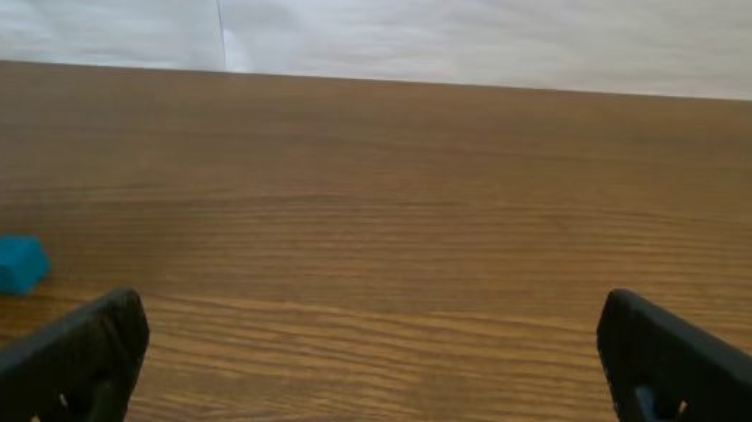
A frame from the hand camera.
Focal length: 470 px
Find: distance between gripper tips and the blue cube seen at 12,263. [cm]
About 31.2 centimetres straight-line.
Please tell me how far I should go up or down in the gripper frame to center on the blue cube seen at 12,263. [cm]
It's 12.5 centimetres down in the gripper's frame.
